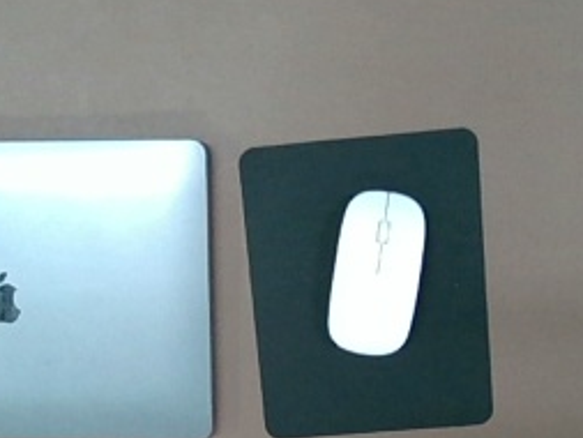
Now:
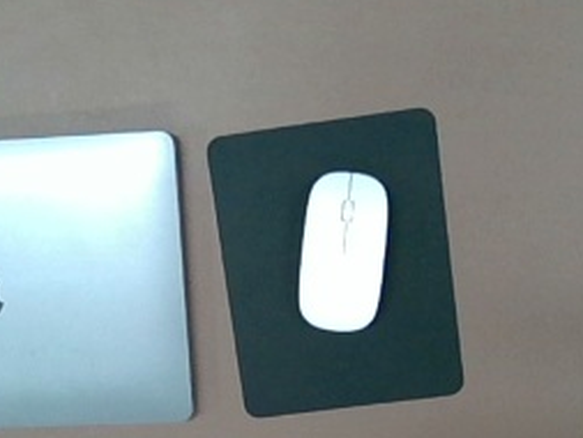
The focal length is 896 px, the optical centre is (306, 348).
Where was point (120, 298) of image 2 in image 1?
[143, 310]
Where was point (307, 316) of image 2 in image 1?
[336, 338]
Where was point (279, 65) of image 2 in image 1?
[319, 77]
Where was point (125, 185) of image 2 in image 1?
[152, 193]
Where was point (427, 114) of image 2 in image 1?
[468, 134]
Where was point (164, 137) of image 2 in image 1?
[195, 145]
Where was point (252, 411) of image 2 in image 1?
[273, 432]
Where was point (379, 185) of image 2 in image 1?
[416, 206]
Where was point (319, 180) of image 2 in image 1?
[354, 198]
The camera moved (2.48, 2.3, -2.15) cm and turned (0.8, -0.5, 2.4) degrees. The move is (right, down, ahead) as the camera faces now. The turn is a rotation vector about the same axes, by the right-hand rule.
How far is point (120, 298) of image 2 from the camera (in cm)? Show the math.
In image 1: (143, 310)
Lens distortion: small
With the camera's turn undone = (143, 310) rotated by (-0.8, 0.5, -2.4) degrees = (150, 329)
Disparity in y = 329 - 298 = 31 px
Pixels from centre = 329 - 348 = -19 px
Depth = (focal length · move down - pixels from centre · move ahead) / disparity = (896 · 2.3 - (-19) · (-2.15)) / 31 = (2060.8 - 40.85) / 31 = 2019.95 / 31 = 65.2 cm
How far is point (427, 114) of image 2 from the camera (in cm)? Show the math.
In image 1: (468, 134)
Lens distortion: small
With the camera's turn undone = (468, 134) rotated by (-0.8, 0.5, -2.4) degrees = (467, 140)
Disparity in x = 467 - 427 = 40 px
Pixels from centre = 467 - 306 = 161 px
Depth = (focal length · move right - pixels from centre · move ahead) / disparity = (896 · 2.48 - 161 · (-2.15)) / 40 = (2222.08 - (-346.15)) / 40 = 2568.23 / 40 = 64.2 cm
